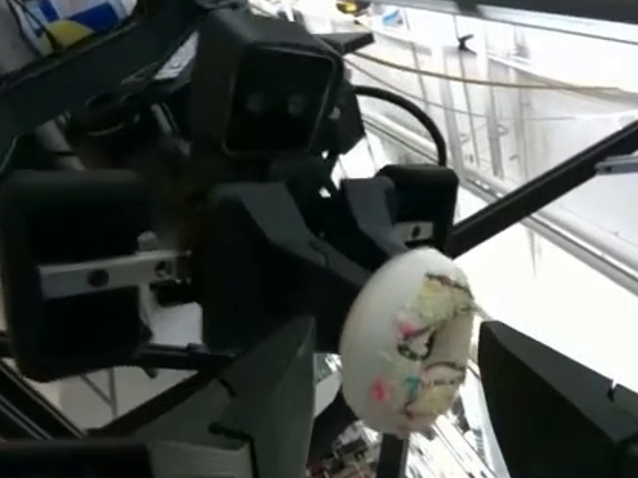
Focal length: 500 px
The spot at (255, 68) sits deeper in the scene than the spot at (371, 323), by 0.046 m.
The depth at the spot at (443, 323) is 0.135 m.
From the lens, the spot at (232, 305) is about 0.168 m away.
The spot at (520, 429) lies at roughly 0.084 m from the camera.
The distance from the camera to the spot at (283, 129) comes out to 0.196 m.
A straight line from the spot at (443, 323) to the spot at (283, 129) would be 0.101 m long.
